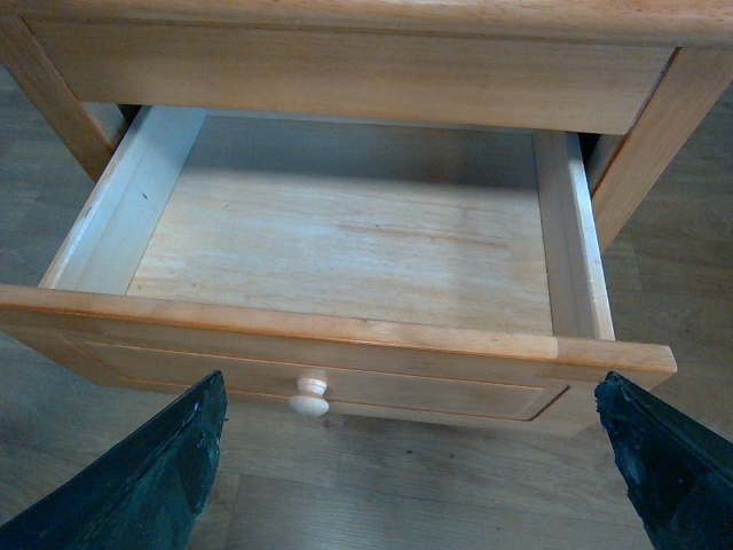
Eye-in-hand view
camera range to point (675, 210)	75.1 cm.
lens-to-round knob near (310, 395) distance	26.5 cm.
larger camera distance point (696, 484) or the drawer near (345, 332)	The drawer near (345, 332).
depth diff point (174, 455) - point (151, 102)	-23.5 cm.
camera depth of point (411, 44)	24.9 cm.
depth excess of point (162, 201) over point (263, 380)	11.6 cm.
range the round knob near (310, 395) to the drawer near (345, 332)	6.9 cm.
